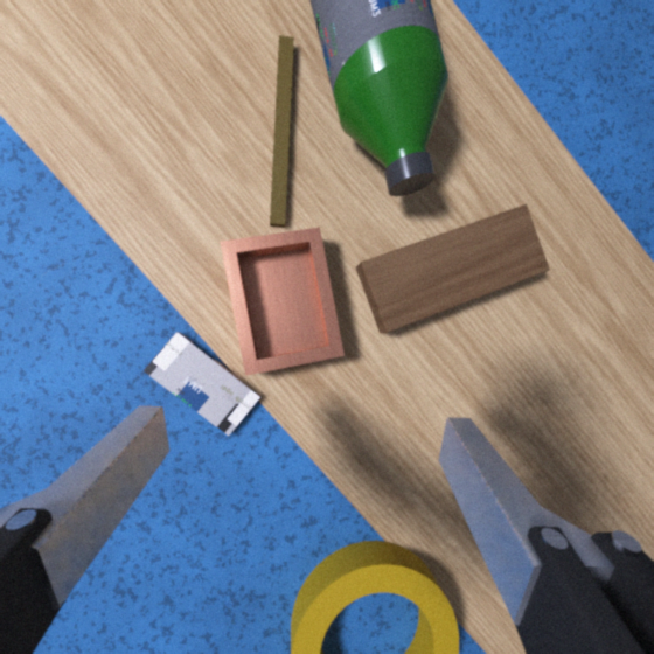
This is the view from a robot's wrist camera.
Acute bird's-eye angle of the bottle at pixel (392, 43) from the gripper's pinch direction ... 74°
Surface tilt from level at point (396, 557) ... 90°
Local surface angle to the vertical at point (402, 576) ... 90°
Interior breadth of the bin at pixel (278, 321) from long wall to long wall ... 5 cm
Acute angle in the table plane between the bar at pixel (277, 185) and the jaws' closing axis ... 90°
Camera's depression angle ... 83°
